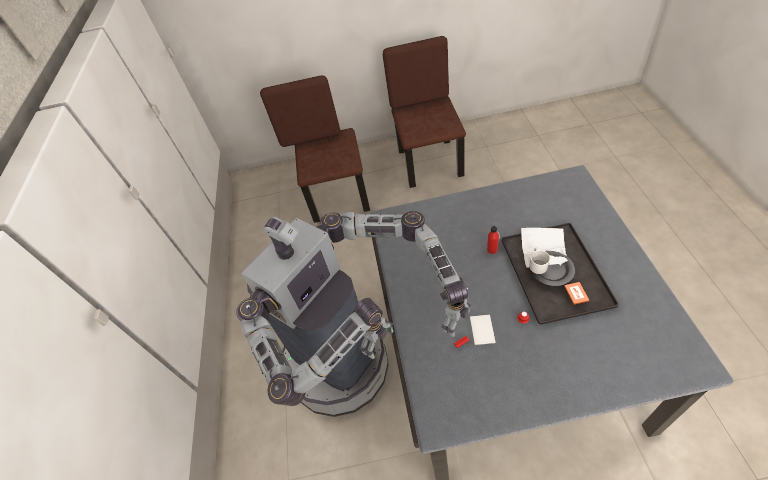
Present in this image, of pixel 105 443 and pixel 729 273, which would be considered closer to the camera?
pixel 105 443

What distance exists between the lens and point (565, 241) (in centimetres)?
226.5

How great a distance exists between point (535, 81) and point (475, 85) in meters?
0.54

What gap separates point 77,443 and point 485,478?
180.5 centimetres

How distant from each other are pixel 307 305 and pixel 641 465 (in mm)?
1824

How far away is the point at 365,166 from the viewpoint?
3939mm

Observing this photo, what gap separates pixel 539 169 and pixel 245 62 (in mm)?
2394

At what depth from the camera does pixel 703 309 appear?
2.73 metres

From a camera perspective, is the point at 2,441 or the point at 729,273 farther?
the point at 729,273

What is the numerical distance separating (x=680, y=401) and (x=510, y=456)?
33.45 inches

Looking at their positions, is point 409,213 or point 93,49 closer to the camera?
point 409,213

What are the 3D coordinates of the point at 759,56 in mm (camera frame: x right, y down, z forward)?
(2379, -1163, 2910)

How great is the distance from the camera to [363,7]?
325.3 centimetres

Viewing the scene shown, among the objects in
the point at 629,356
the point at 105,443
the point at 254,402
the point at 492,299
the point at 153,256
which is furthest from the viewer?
the point at 254,402

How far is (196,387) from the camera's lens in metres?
2.46

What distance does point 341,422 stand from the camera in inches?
102.18

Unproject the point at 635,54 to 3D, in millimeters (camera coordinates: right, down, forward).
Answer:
(2151, -1586, 3928)

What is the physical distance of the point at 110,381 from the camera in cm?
175.8

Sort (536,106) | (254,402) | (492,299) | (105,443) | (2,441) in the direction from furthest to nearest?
1. (536,106)
2. (254,402)
3. (492,299)
4. (105,443)
5. (2,441)

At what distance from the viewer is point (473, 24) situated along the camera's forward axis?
3484 mm

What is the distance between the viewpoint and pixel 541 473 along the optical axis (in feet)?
7.55

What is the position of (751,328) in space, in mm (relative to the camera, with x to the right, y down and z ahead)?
(2095, 505, 2619)

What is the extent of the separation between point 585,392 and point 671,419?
26.57 inches
